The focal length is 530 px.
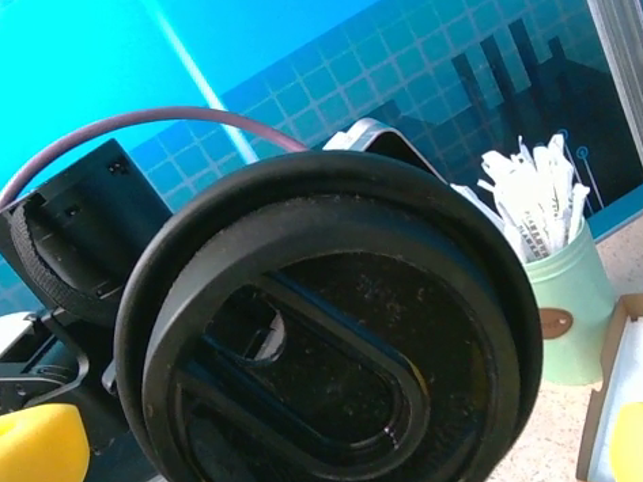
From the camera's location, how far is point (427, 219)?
0.332 feet

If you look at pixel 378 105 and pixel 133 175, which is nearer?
pixel 133 175

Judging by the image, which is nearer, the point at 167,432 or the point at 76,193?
the point at 167,432

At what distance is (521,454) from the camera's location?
49.8cm

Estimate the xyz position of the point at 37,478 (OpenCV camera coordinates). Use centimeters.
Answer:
(-4.3, 3.6, 8.3)

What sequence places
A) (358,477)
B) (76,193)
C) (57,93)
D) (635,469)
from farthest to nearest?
1. (57,93)
2. (76,193)
3. (358,477)
4. (635,469)

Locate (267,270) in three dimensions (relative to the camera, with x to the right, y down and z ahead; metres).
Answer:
(-0.009, 0.005, 0.091)

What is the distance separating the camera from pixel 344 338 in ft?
0.322

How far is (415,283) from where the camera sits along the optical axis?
0.098m

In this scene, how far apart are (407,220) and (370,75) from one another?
601 mm

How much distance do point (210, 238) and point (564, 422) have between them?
0.504 metres

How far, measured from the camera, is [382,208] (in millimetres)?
98

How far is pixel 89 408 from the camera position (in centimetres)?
25.1

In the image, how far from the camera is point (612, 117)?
28.90 inches

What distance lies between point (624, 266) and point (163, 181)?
0.573 meters

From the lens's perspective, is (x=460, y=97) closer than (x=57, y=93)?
No

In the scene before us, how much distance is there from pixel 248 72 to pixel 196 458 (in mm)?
587

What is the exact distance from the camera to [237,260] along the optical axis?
3.51 inches

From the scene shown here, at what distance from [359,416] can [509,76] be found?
67.8cm

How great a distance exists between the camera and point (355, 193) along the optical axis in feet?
0.329

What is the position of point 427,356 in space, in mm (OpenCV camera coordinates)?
(21, 22, 103)

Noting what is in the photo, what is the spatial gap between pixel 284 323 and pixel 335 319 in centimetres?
1.2

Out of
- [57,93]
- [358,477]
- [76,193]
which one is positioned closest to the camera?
[358,477]
